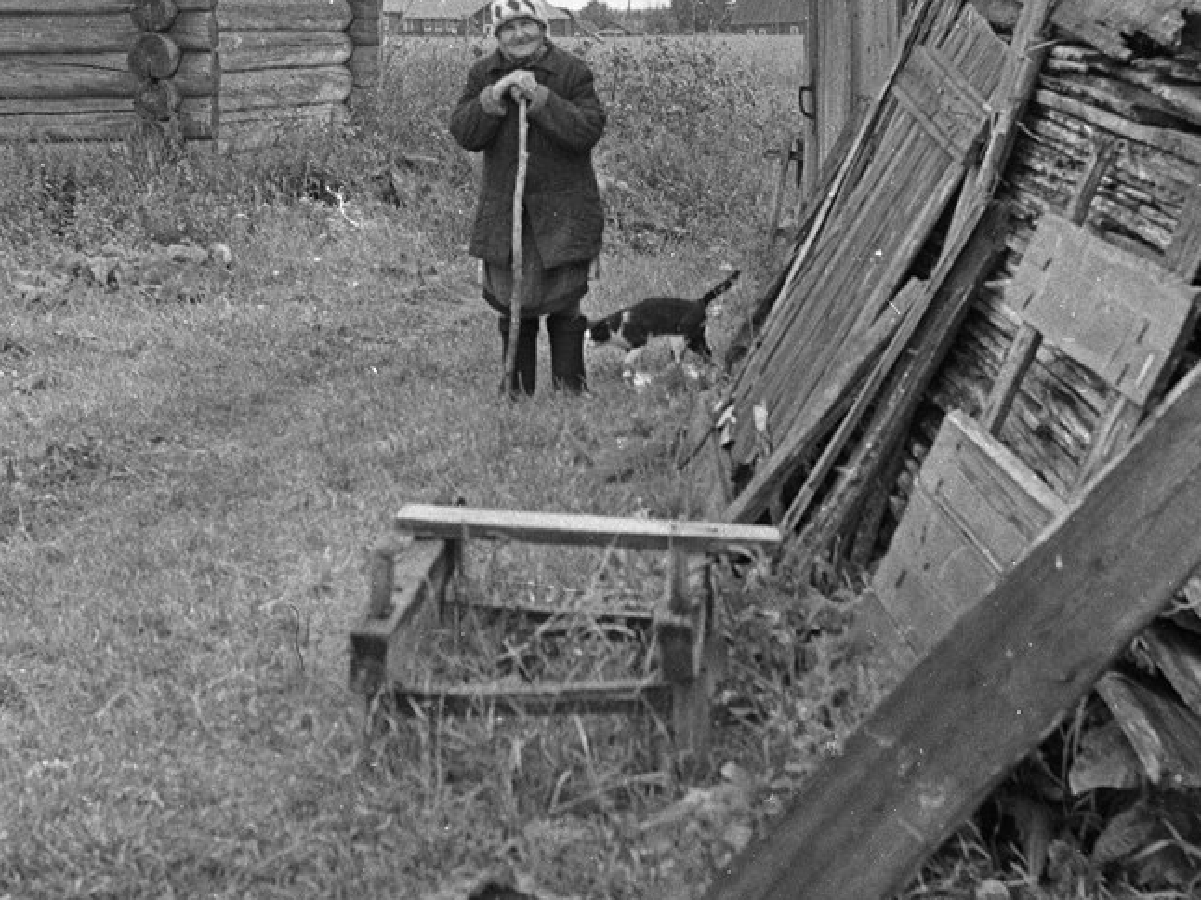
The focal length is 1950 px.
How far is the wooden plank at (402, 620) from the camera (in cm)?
439.1
